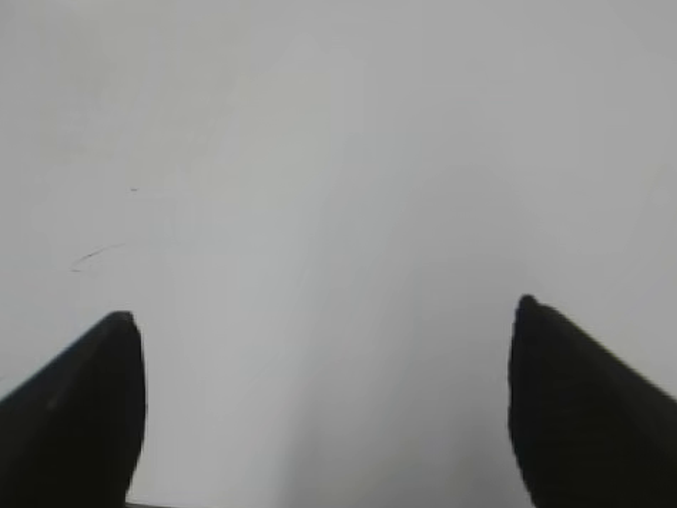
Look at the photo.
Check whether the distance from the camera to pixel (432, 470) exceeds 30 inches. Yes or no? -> no
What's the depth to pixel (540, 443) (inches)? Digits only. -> 4.3
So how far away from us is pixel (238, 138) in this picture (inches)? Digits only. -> 16.7
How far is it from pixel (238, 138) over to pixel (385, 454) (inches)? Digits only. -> 8.1
